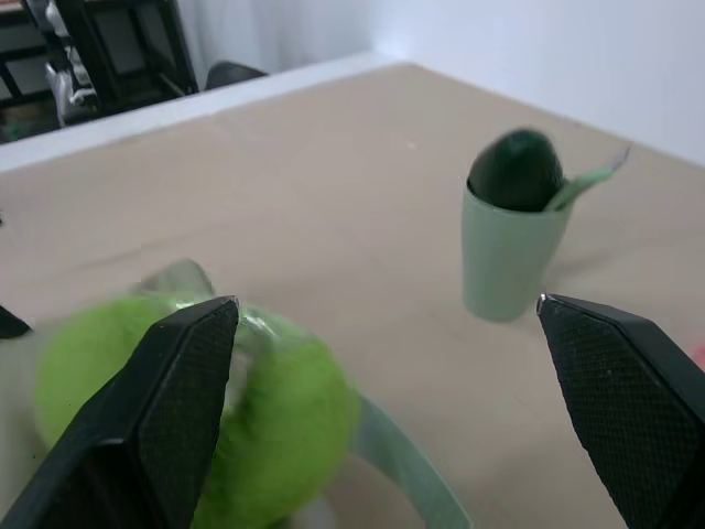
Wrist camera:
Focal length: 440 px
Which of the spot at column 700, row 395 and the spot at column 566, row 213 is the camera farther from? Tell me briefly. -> The spot at column 566, row 213 is deeper.
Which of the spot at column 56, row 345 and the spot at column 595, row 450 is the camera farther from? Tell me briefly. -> The spot at column 56, row 345 is deeper.
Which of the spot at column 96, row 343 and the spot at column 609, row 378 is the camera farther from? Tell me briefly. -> The spot at column 96, row 343 is deeper.
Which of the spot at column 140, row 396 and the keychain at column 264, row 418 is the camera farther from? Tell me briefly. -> The keychain at column 264, row 418 is deeper.
